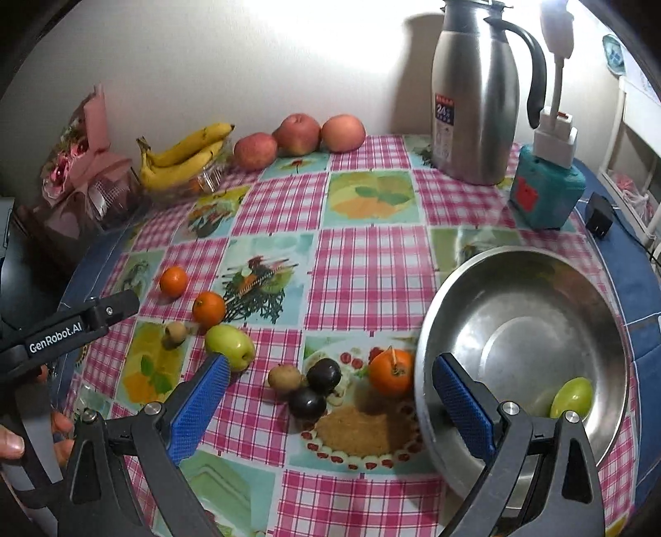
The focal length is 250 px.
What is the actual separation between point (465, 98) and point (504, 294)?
23.2cm

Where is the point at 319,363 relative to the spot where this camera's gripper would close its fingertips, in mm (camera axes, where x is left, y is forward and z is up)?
(8, 62, -25)

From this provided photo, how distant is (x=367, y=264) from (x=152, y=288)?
0.300 m

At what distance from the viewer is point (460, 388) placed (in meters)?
0.082

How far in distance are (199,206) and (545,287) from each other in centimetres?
50.6

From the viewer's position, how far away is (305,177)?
14.26 inches

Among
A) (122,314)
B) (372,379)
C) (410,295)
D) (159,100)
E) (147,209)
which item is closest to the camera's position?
(122,314)

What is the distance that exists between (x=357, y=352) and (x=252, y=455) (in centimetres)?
12.9

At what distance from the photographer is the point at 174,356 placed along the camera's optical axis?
0.236 meters

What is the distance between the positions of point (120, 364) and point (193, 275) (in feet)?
0.544

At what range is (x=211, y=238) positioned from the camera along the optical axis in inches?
12.83

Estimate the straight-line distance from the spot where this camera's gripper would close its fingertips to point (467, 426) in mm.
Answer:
77

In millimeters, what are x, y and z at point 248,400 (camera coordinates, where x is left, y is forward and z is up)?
(71, 199, -102)

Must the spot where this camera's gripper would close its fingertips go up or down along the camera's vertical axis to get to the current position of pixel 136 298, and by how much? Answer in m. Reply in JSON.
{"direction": "up", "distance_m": 0.026}

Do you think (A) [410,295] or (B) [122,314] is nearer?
(B) [122,314]

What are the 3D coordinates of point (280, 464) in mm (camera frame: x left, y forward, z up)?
(39, 163, -145)

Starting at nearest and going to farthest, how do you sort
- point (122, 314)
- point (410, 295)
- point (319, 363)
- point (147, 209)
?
point (122, 314) → point (319, 363) → point (410, 295) → point (147, 209)

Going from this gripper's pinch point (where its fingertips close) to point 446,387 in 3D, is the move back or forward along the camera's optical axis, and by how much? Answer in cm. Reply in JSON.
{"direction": "back", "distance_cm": 3.4}

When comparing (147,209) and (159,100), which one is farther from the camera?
(147,209)

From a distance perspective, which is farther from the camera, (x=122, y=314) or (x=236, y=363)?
(x=236, y=363)

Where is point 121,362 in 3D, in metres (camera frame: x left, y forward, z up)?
(0.278, 0.242, -0.105)

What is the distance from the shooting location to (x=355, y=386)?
0.630ft

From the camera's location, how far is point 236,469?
0.536 ft

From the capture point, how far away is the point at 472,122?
0.231 meters

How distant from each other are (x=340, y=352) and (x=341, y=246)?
116 mm

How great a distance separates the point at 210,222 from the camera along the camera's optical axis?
345mm

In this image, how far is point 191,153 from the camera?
0.383 m
